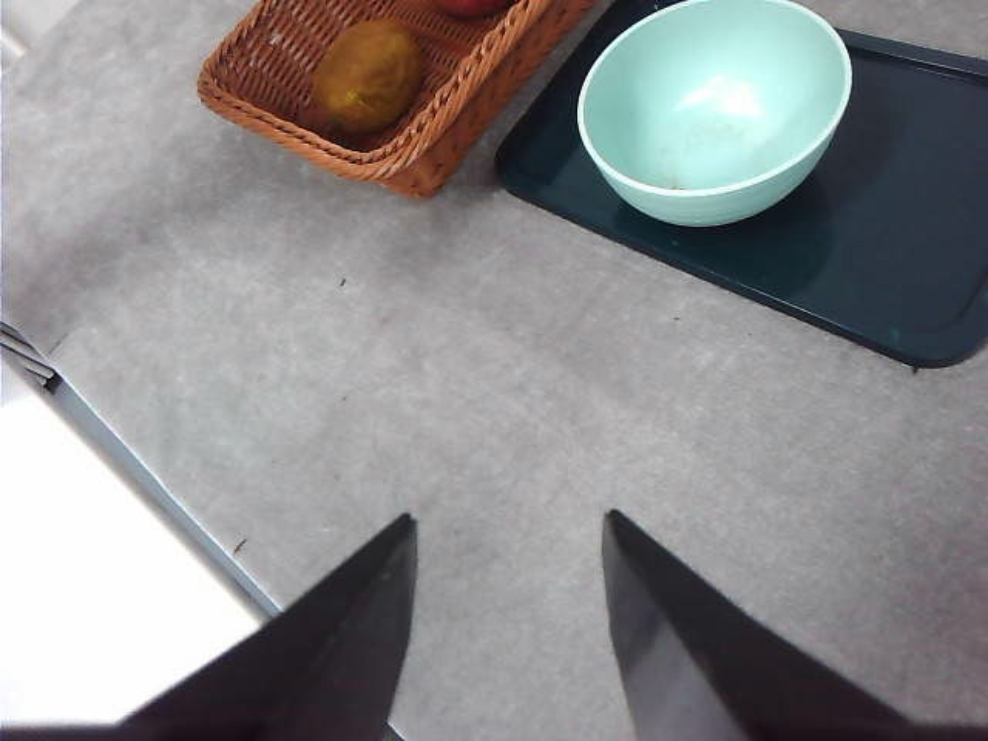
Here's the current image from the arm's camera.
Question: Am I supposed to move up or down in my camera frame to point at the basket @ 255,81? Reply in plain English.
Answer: To face the basket @ 255,81 head-on, the arm should shift in its camera frame up.

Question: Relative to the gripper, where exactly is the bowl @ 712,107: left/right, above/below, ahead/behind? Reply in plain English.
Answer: Your fingertips get to the bowl @ 712,107 if you move the hand 4.3 inches right, 2.6 inches up and 11.6 inches forward.

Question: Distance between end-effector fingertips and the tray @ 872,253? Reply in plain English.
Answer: The tray @ 872,253 lies roughly 10.7 inches from the fingertips.

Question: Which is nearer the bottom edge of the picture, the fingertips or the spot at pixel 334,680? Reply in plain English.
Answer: The spot at pixel 334,680 is closer to the bottom edge than the fingertips.

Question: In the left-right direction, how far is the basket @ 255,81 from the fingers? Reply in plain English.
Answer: For the fingers to line up with the basket @ 255,81, the hand should shift 6.5 inches left.

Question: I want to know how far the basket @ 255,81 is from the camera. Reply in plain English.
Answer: From where the picture was taken, the basket @ 255,81 is about 18.2 inches away.

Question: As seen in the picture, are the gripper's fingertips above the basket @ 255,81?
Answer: No.

